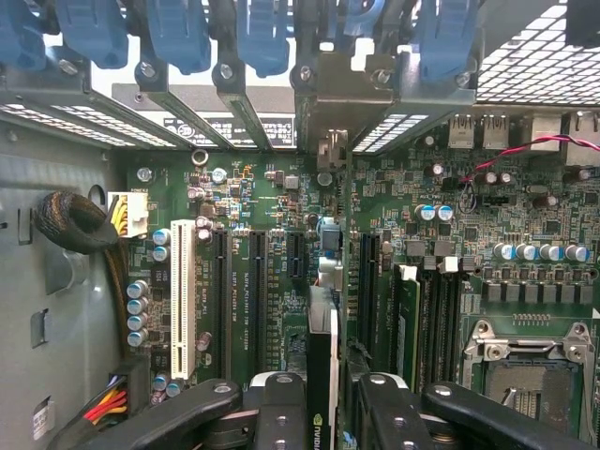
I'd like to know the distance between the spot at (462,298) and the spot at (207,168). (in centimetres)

16.2 cm

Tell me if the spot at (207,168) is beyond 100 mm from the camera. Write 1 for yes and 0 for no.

1

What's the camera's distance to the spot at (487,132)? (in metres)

0.188 m

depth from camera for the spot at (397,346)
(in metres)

0.206 m

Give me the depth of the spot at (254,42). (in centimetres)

8.4 cm

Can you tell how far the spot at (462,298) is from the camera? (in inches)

8.2 in

